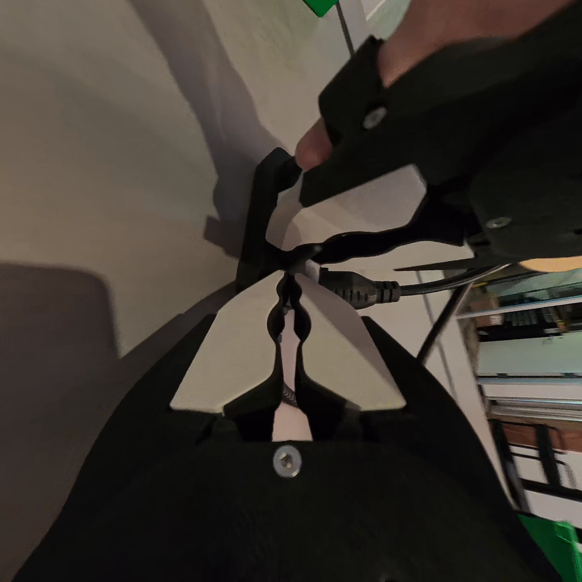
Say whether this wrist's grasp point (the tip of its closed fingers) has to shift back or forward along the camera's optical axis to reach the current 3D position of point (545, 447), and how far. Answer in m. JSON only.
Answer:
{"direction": "forward", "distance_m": 1.522}

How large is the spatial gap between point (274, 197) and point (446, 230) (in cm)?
10.2

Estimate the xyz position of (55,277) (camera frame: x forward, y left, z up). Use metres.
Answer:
(0.096, 0.092, 0.005)

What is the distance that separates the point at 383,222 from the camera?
0.302 ft

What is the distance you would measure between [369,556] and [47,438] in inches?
4.23

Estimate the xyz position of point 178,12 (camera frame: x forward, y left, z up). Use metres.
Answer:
(0.172, 0.079, 0.196)

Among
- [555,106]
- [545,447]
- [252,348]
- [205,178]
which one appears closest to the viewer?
[555,106]

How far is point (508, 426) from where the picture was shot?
2.207 metres

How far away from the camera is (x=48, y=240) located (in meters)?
0.097

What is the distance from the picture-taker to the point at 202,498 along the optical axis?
45mm

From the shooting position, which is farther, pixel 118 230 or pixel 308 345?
pixel 118 230

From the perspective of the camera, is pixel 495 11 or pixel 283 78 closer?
pixel 495 11

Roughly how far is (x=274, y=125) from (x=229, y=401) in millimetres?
239

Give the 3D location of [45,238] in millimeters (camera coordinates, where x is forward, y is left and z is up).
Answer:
(96, 97, 21)

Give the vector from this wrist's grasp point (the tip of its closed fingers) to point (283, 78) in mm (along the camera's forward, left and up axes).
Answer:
(107, 6, 213)

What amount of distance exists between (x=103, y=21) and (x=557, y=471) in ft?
8.717

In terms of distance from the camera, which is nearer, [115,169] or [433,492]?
[433,492]

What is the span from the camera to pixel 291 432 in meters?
0.157

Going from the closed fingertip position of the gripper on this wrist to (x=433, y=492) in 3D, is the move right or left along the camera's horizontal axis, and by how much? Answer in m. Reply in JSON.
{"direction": "right", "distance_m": 0.028}

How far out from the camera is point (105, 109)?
0.123 m

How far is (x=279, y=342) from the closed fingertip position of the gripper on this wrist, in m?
0.045

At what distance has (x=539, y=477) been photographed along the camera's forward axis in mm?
2064

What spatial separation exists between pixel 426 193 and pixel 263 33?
291 mm

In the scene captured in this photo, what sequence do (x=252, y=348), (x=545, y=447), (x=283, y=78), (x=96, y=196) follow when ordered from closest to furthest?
(x=252, y=348) → (x=96, y=196) → (x=283, y=78) → (x=545, y=447)

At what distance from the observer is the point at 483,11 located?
6.1 cm

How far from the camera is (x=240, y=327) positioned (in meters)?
0.091

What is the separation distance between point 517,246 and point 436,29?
73 millimetres
